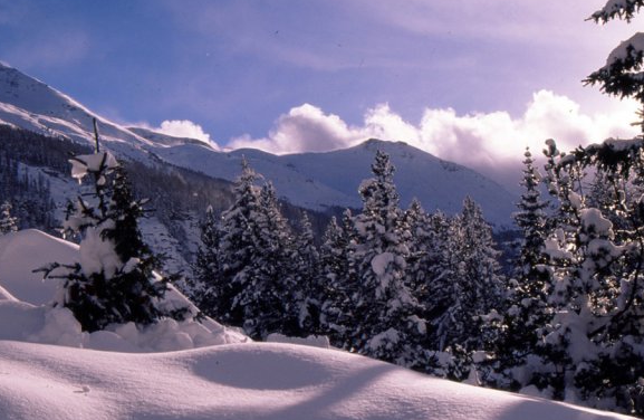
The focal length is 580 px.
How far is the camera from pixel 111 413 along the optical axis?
588 centimetres

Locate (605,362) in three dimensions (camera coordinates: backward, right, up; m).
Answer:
(-11.71, 5.95, -3.21)

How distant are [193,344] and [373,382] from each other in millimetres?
5981

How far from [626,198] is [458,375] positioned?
828 cm

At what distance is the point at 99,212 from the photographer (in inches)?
485

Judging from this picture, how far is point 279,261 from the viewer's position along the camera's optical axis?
33.2 m

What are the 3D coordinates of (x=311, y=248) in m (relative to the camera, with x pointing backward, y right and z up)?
(-40.86, -0.67, -2.80)

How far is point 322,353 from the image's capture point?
806 centimetres

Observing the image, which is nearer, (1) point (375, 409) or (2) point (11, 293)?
(1) point (375, 409)

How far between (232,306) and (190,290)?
14.9 metres

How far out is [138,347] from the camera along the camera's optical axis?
10929mm

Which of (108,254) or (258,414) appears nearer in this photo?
(258,414)

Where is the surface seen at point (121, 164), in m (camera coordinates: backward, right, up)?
(-12.59, -4.25, 0.93)

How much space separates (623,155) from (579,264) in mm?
4664

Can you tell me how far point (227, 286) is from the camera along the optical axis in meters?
32.6

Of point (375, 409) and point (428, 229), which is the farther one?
point (428, 229)

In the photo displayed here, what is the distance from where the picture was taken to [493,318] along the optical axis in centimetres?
1729

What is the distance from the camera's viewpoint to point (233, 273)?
32810 millimetres

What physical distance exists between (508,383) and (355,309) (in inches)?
522

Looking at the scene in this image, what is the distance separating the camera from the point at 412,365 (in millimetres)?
23546

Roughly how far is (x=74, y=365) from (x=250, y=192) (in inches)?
1024

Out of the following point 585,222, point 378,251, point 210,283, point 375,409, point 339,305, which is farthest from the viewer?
point 210,283

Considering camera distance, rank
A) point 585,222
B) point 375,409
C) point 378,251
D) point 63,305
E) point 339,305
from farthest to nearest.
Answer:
point 339,305, point 378,251, point 585,222, point 63,305, point 375,409
